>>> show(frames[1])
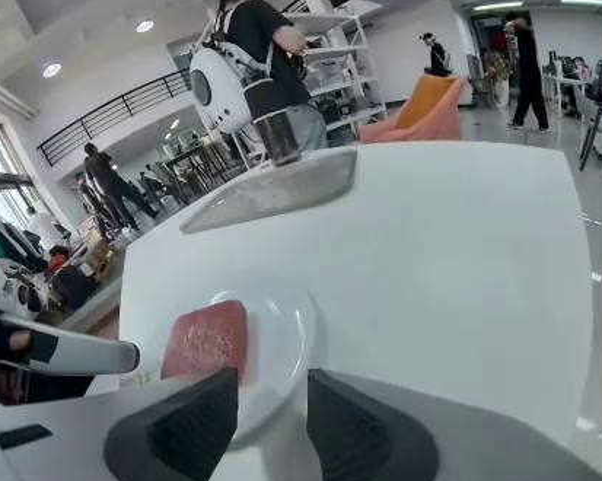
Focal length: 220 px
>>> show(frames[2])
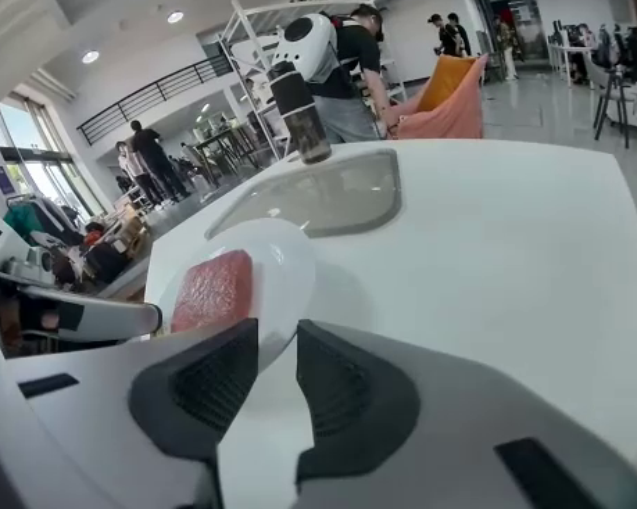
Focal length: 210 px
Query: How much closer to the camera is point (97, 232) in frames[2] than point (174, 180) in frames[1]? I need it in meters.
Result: 1.19m
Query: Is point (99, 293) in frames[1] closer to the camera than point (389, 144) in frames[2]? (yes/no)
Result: no
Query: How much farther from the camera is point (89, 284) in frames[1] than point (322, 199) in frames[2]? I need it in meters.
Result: 1.38m
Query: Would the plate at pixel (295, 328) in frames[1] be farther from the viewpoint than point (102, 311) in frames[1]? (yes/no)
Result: no
